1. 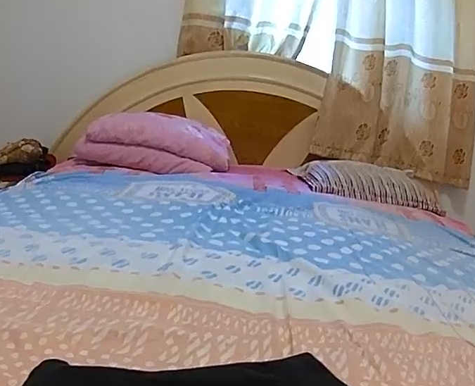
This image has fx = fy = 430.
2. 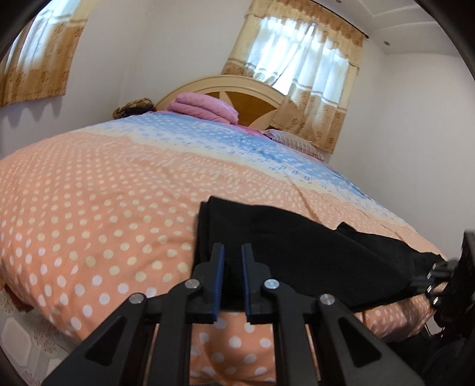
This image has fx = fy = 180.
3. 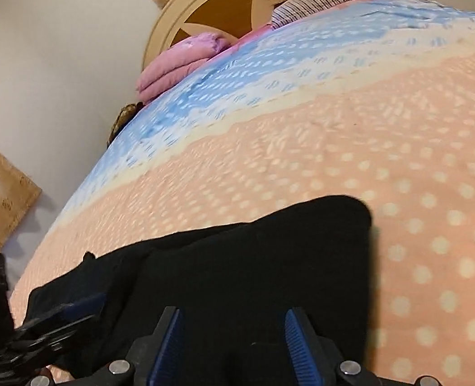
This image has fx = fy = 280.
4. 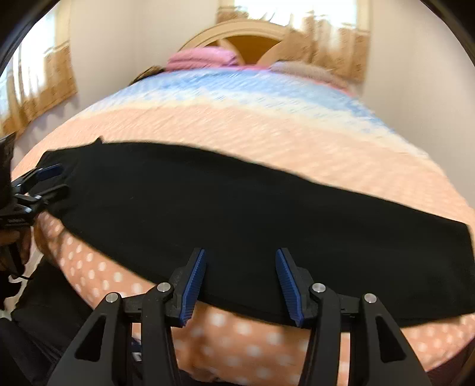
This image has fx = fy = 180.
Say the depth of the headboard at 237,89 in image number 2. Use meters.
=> 1.62
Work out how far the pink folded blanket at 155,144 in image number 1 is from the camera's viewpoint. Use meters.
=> 1.62
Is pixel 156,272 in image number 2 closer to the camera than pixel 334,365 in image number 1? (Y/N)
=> Y
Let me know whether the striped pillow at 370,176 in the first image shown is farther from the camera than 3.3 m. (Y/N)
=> N
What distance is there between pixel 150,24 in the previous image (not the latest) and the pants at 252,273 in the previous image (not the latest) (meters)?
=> 2.13
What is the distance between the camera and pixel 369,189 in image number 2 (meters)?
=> 1.69
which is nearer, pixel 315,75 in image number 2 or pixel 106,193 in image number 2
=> pixel 106,193 in image number 2
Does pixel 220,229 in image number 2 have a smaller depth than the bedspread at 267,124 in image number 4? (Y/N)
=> Y
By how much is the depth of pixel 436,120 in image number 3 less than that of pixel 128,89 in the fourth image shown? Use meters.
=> 0.63
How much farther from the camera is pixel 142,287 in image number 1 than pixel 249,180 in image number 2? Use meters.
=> 0.18
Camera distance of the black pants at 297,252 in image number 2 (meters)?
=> 0.18
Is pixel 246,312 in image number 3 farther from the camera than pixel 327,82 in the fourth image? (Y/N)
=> N
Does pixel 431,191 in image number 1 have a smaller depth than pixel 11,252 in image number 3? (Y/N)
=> N
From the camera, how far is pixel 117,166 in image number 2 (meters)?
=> 0.26
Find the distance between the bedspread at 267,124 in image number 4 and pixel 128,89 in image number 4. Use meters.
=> 1.06
